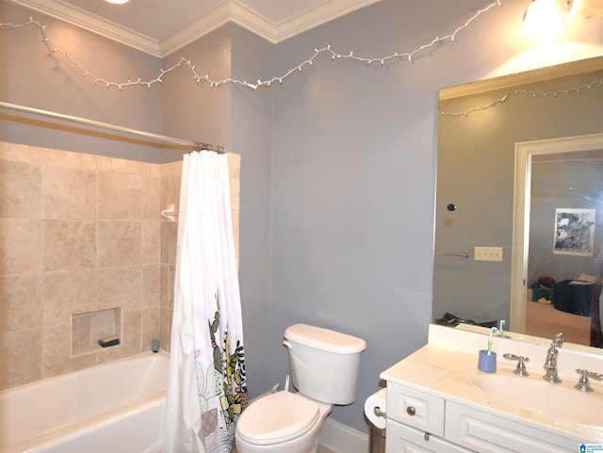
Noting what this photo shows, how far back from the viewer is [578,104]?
4.73 ft

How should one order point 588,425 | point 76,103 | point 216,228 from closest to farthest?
point 588,425
point 216,228
point 76,103

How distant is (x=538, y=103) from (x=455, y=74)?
1.33 feet

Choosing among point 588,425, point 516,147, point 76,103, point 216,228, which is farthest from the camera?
point 76,103

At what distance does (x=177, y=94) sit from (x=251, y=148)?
77 cm

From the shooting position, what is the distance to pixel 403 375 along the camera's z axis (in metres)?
1.38

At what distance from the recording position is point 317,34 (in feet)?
7.37

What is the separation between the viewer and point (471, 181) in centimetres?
170

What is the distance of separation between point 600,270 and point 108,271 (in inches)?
106

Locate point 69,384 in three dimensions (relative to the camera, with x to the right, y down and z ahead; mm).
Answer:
(-1434, 977, 2139)

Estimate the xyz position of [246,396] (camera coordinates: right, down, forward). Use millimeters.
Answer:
(-332, 1029, 2090)

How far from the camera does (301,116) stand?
2.33m

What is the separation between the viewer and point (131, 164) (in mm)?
2482

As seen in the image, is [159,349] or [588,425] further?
[159,349]

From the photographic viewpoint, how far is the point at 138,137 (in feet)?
8.39

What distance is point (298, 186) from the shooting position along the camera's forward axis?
2.36 meters

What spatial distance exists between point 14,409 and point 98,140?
65.8 inches

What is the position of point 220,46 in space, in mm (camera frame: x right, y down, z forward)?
(-538, -1189, 2289)

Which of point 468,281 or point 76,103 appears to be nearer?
point 468,281

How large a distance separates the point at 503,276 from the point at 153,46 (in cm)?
281

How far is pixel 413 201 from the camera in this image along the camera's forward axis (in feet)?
6.10

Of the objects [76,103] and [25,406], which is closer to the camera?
[25,406]

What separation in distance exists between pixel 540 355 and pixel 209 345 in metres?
1.59
